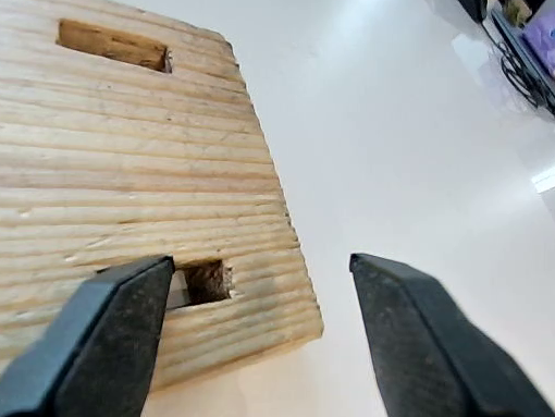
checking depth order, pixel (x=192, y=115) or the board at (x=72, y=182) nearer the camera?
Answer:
The board at (x=72, y=182), by the look of it.
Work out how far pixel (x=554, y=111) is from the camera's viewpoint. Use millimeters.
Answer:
Roughly 506 millimeters from the viewpoint.
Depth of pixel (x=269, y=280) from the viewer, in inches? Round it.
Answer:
Around 4 inches.
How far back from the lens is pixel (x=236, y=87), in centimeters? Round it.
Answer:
Close to 15 centimeters.
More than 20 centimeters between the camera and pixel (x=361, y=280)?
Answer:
no
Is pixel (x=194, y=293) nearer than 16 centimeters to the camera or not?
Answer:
yes
